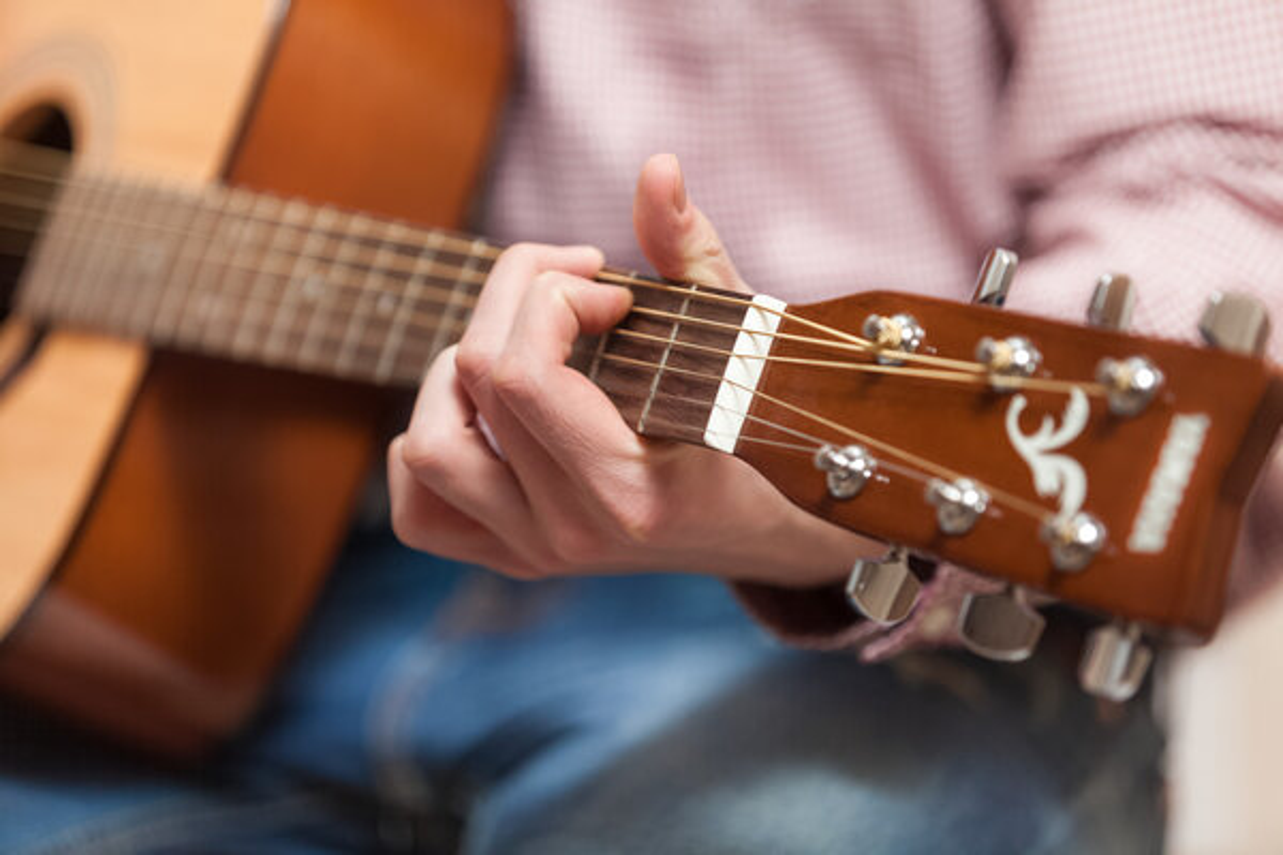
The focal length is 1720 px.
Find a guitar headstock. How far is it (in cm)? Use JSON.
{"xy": [1023, 447], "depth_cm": 44.2}
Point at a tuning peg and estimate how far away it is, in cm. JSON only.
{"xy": [999, 625], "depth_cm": 45.4}
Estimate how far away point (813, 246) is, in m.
0.646
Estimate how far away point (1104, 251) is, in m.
0.564
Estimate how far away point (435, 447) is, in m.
0.551
